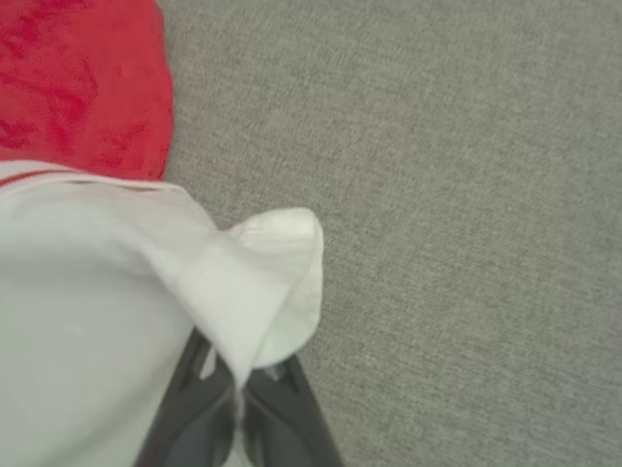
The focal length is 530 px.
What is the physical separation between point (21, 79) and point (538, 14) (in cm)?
20.3

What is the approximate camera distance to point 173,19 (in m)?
0.209

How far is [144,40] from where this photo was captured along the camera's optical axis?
0.182m

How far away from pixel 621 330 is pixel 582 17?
5.07 inches

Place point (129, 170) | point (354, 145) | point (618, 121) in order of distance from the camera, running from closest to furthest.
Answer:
1. point (129, 170)
2. point (354, 145)
3. point (618, 121)

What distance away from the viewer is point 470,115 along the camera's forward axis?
21.0cm

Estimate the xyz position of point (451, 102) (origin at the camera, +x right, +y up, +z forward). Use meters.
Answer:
(0.051, 0.048, 0.211)

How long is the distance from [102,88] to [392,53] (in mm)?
111

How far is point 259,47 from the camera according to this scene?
0.685 feet

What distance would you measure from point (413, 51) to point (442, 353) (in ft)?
0.382

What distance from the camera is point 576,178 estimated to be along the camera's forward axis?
20.6cm

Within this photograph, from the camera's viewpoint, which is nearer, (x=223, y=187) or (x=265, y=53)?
(x=223, y=187)

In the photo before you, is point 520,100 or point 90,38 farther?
point 520,100

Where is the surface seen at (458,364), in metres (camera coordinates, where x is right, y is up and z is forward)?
(0.046, -0.042, 0.176)

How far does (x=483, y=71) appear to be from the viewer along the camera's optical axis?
8.60 inches

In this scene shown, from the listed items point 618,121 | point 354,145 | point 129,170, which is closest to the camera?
point 129,170

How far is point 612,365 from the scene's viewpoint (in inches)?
7.20

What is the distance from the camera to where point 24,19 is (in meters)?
0.178

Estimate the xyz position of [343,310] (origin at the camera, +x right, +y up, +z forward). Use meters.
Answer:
(0.010, -0.025, 0.176)

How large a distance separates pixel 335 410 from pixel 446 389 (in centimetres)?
3.5

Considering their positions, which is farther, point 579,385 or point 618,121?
point 618,121

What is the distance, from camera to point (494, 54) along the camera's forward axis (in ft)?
0.730

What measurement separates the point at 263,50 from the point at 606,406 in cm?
16.9
